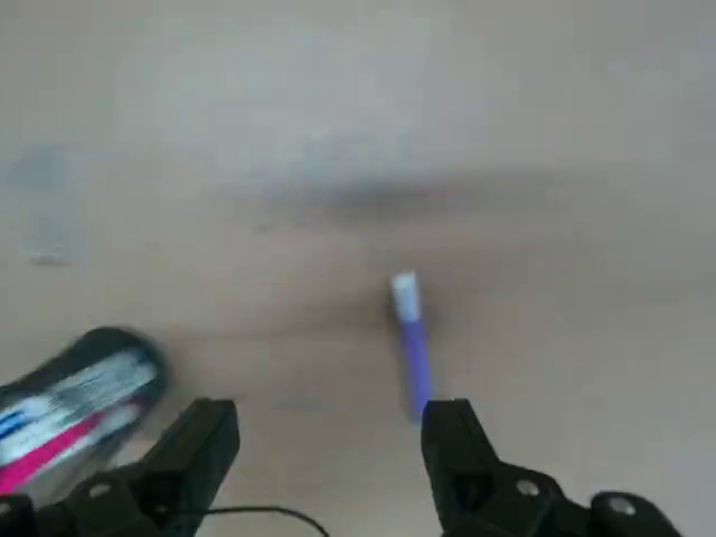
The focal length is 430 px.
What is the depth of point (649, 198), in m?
0.311
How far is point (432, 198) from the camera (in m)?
0.312
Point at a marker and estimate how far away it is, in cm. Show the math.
Position in the image: (410, 345)
Endpoints: (401, 348), (428, 344)
Span in pixels = sqrt((428 - 401)**2 + (348 - 344)**2) = 27 px
Physical span ~ 2.1 cm
Distance from the camera = focal length * physical span / span in pixels = 430 * 2.1 / 27 = 33.4 cm
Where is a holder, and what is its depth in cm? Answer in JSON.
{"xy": [77, 403], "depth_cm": 28.8}
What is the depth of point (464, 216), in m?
0.315
